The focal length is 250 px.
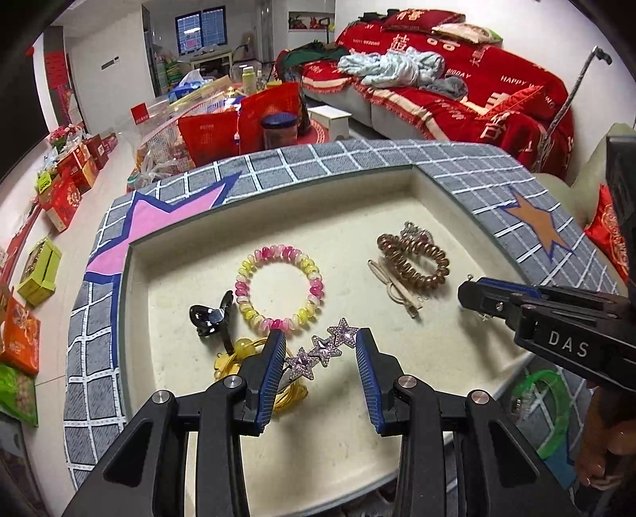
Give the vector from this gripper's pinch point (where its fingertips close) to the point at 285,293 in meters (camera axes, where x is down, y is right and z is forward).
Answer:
(-0.020, -0.025, 0.040)

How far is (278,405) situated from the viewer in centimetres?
12.2

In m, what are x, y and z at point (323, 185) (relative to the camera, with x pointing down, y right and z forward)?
(-0.075, 0.002, 0.206)

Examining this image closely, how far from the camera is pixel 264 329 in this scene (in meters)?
0.15

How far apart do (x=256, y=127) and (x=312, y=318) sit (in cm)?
55.8

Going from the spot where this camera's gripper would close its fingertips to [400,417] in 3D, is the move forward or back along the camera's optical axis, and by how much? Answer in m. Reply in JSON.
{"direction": "back", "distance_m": 0.067}

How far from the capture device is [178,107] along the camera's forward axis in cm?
62.4

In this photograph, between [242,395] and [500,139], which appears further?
[500,139]

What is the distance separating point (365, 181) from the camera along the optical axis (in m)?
0.22

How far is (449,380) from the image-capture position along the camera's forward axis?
0.442 ft

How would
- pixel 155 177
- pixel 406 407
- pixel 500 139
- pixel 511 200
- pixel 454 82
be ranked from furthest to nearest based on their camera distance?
pixel 454 82
pixel 500 139
pixel 155 177
pixel 511 200
pixel 406 407

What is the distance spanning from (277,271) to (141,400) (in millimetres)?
135

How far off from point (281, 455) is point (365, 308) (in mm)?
110

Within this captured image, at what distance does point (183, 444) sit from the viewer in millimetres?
57

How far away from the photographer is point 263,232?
203 mm

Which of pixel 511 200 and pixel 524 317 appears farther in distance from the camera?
pixel 511 200

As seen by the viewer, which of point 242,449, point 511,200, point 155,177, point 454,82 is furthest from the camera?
point 454,82

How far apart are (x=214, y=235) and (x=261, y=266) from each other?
0.165 ft

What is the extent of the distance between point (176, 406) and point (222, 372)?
0.221 ft

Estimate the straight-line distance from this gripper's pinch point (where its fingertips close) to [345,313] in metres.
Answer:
0.04

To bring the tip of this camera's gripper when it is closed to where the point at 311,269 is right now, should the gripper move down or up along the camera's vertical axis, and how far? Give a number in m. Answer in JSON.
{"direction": "up", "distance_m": 0.037}

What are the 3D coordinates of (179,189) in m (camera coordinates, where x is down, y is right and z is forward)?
(-0.103, -0.177, 0.258)

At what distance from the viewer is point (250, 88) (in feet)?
2.42

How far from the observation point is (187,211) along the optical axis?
0.778 ft

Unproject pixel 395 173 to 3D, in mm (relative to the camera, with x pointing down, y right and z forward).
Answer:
(-100, 76, 227)

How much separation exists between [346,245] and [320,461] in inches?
6.26

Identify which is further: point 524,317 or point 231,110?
point 231,110
